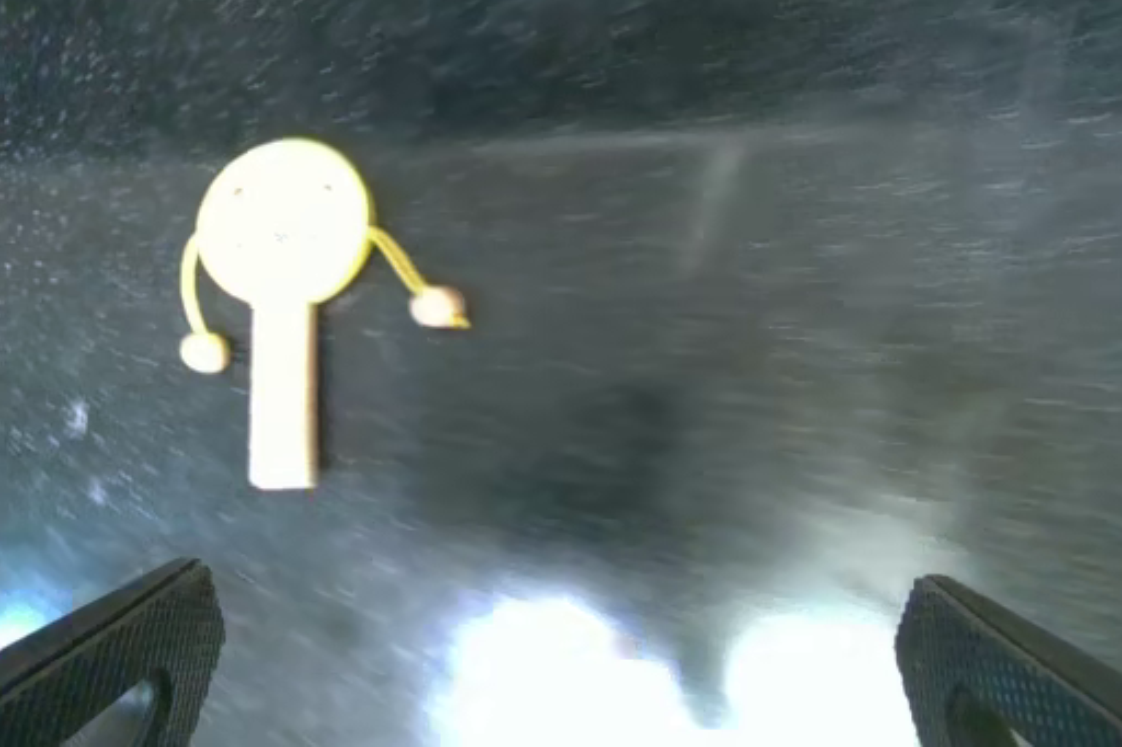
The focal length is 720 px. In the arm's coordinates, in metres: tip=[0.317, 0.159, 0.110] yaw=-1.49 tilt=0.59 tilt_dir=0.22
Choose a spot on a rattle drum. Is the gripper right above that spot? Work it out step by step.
Rattle drum: at (283, 244)
Going straight down, the gripper lands at: (597, 500)
Error right in the image ≈ -0.089 m
Error up in the image ≈ 0.069 m
Image right, in the arm's axes = (cos(yaw), sin(yaw)) = (cos(-1.49), sin(-1.49)) = (0.081, -0.997)
Image up, in the arm's axes = (-sin(yaw), cos(yaw)) = (0.997, 0.081)
Move = error right × image right + error up × image up = -0.089 × (0.081, -0.997) + 0.069 × (0.997, 0.081) = (0.062, 0.094) m
New position = tip + move = (0.317, 0.159) + (0.062, 0.094) = (0.379, 0.253) m
Length of the move = √(0.062² + 0.094²) = 0.113 m
Lined up (within 0.02 m)? 0.113 ≥ 0.02, so no
